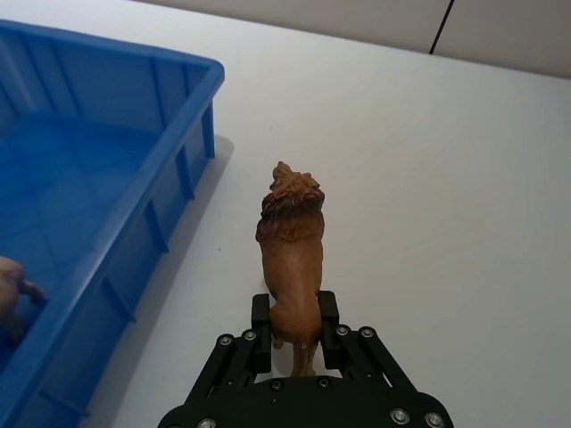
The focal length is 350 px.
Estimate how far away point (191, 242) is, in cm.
23.6
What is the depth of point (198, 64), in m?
0.24
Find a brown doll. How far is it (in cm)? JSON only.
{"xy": [290, 226], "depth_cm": 16.7}
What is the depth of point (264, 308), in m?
0.16
